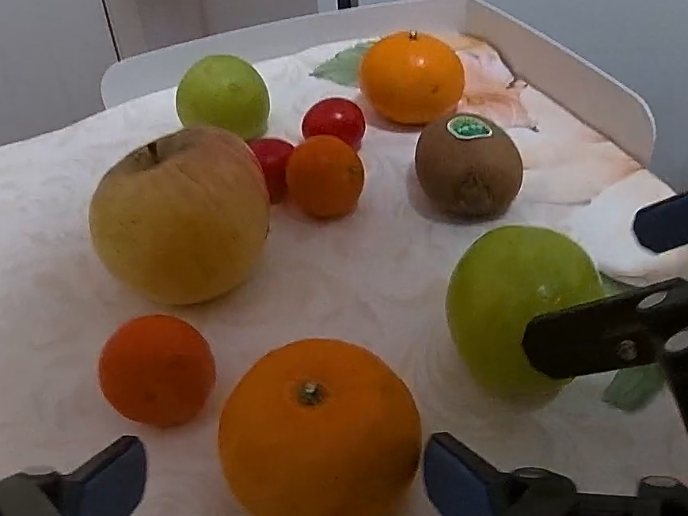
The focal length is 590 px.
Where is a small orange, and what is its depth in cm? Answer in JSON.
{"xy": [324, 176], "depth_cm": 25.4}
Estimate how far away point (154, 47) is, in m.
1.153
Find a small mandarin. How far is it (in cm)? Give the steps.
Position in the image: (156, 370)
Edges: (103, 348), (210, 392)
Apparent span = √((210 - 103)² + (392 - 348)²) = 116 px
True span ≈ 3.9 cm
Distance from the camera = focal length · true span / apparent span = 590 · 3.9 / 116 = 19.8 cm
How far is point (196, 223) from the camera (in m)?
0.204
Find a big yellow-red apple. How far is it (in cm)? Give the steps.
Position in the image: (180, 216)
Edges: (99, 257), (265, 186)
Apparent span = √((265 - 99)² + (257 - 186)²) = 181 px
True span ≈ 6.8 cm
Distance from the camera = focal length · true span / apparent span = 590 · 6.8 / 181 = 22.2 cm
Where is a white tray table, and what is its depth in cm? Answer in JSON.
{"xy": [556, 58], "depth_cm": 31.0}
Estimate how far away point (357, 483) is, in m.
0.144
